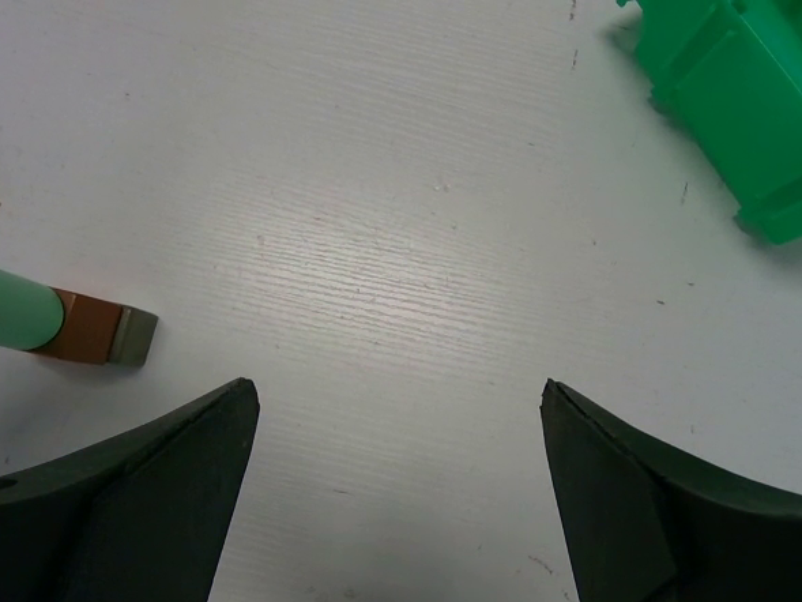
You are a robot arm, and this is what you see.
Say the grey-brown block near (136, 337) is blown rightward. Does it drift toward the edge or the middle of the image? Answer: the middle
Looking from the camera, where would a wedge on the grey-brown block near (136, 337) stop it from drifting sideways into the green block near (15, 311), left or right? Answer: left
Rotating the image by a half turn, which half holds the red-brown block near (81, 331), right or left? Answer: right
